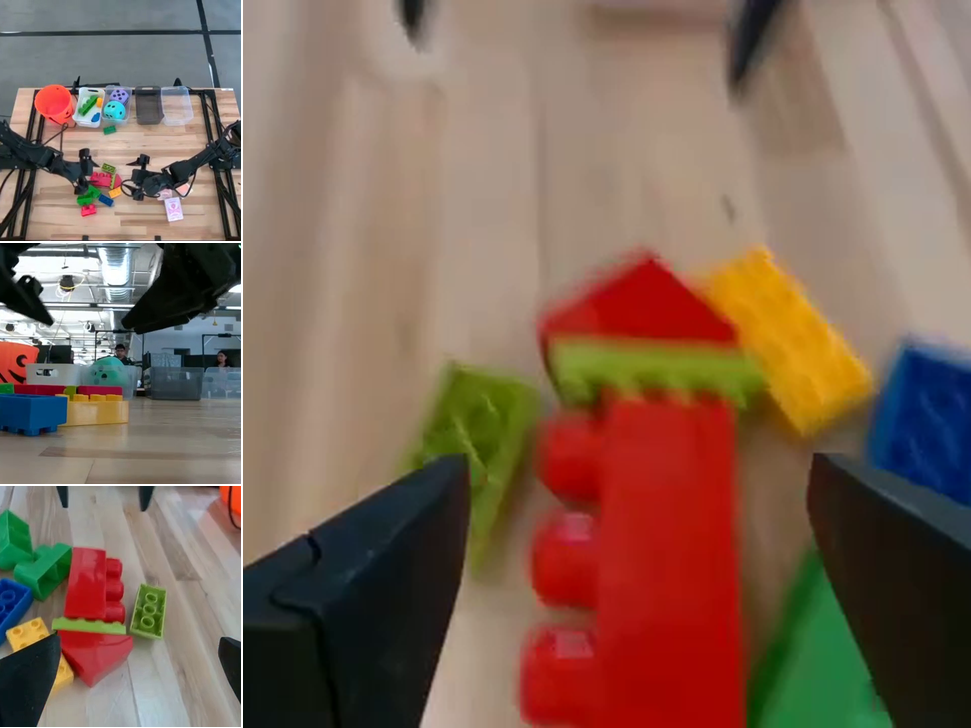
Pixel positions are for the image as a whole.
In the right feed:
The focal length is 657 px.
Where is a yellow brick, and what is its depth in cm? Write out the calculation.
Pixel: (791, 339)
Opposite edges: (738, 257), (841, 418)
Size in the image = √((841 − 738)² + (418 − 257)²) = 191 px
Physical size ≈ 6.5 cm
Depth = focal length × physical size ÷ size in the image = 657 × 6.5 ÷ 191 = 22.4 cm
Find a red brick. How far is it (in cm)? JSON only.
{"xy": [642, 530], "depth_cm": 18.2}
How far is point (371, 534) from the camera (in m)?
0.074
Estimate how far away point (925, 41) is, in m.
0.303
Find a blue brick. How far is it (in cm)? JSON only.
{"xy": [933, 418], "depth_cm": 20.1}
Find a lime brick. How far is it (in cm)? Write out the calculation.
Pixel: (477, 423)
Opposite edges: (417, 440), (513, 479)
Size in the image = √((513 − 417)² + (479 − 440)²) = 104 px
Physical size ≈ 3.3 cm
Depth = focal length × physical size ÷ size in the image = 657 × 3.3 ÷ 104 = 20.8 cm
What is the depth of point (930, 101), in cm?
28.5
